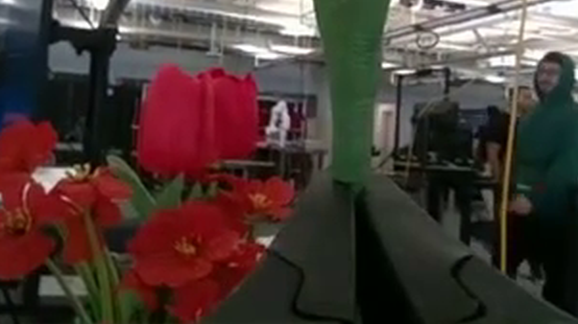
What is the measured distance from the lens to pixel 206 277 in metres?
0.231

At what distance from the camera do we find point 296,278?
0.225 feet

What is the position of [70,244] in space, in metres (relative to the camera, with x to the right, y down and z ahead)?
(-0.078, 0.029, 0.225)

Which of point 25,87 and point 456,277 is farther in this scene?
point 25,87

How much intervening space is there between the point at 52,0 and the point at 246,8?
3.853 metres

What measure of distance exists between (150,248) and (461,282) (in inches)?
7.14

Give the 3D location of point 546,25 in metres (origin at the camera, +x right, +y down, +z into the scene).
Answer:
(1.950, -1.033, 4.593)

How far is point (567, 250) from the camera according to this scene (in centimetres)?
307.8

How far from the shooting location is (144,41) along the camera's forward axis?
15.076 feet

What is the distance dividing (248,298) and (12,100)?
3.354 ft

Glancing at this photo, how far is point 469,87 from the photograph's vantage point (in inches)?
183.69

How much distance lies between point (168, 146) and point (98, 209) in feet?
0.146

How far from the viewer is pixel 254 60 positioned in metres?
4.749

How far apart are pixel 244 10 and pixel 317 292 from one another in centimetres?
480.8

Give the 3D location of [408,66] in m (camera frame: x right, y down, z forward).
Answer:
(0.931, -0.754, 4.804)

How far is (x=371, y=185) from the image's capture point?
9.9 cm

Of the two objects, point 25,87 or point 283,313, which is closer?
point 283,313

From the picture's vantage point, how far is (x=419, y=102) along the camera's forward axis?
4.776 meters

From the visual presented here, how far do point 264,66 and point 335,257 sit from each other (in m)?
4.743

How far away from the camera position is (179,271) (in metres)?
0.229
